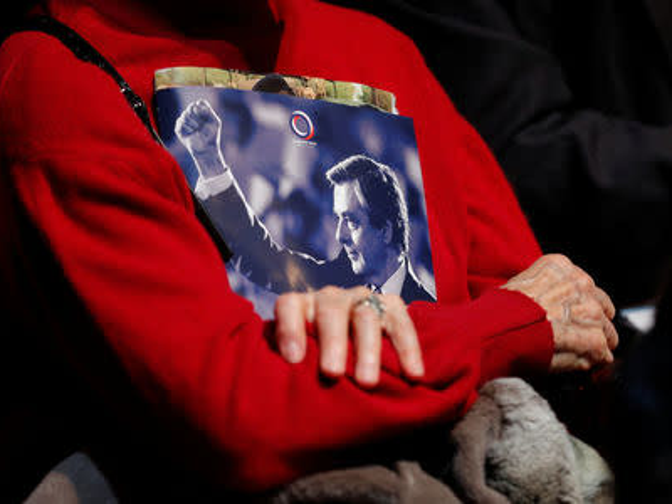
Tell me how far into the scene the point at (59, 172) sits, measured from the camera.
63.6 cm
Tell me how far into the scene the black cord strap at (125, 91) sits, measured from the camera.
69.5 cm
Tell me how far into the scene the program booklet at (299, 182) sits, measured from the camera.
73.6 cm
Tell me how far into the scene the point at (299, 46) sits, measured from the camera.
83.8 cm
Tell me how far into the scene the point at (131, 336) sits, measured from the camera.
61.3 cm
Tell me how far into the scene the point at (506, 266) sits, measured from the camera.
86.4 cm
